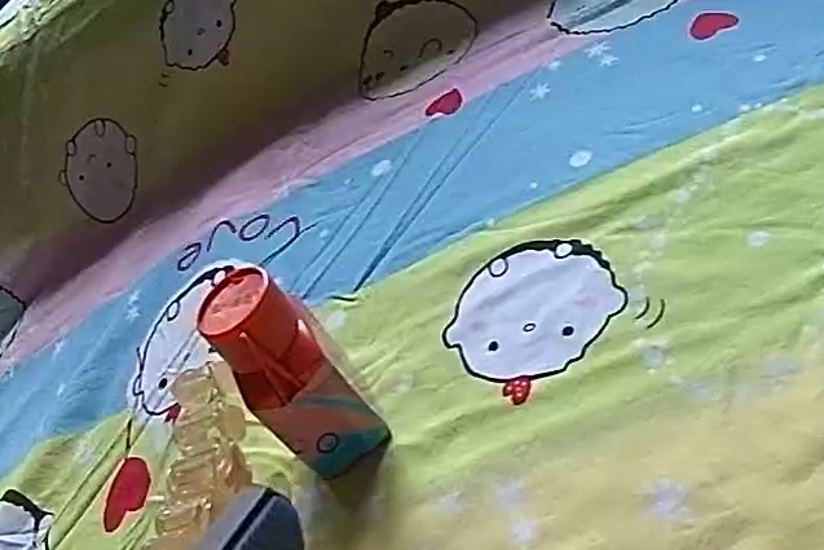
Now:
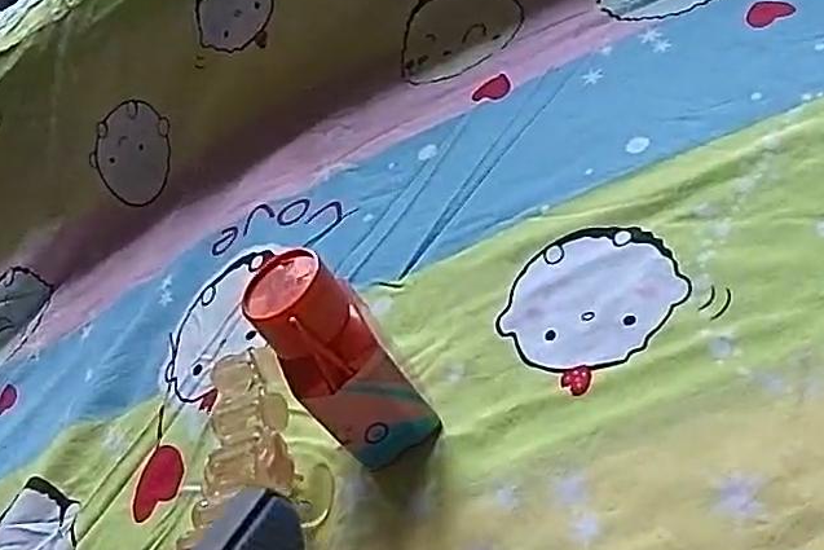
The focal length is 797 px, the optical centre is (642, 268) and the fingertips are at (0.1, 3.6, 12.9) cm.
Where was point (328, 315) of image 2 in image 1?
[278, 331]
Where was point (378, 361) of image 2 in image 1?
[325, 375]
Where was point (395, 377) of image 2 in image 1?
[344, 389]
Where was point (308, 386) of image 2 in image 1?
[259, 399]
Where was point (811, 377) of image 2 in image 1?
[739, 384]
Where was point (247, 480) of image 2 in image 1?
[207, 490]
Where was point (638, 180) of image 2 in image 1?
[580, 193]
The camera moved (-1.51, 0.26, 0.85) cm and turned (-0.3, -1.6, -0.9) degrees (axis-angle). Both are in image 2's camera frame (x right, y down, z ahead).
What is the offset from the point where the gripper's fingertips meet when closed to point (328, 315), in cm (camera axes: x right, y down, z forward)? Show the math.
Match in image 1: (278, 331)
Lens distortion: too large to triangulate
Depth ≈ 24.9 cm
Right of the camera ≈ -10.4 cm
Down from the camera ≈ 1.6 cm
From the fingertips = (right, down, depth) - fingertips = (-10.4, 1.6, 24.9) - (0.1, 3.6, 12.9) = (-10.5, -2.0, 12.0) cm
Would closing now pinch that exact spot? no
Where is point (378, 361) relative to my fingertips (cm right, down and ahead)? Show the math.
Match in image 1: (325, 375)
Lens distortion: too large to triangulate
Depth ≈ 26.1 cm
Right of the camera ≈ -9.1 cm
Down from the camera ≈ 3.2 cm
From the fingertips = (right, down, depth) - fingertips = (-9.1, 3.2, 26.1) - (0.1, 3.6, 12.9) = (-9.2, -0.4, 13.2) cm
Would closing now pinch that exact spot? no
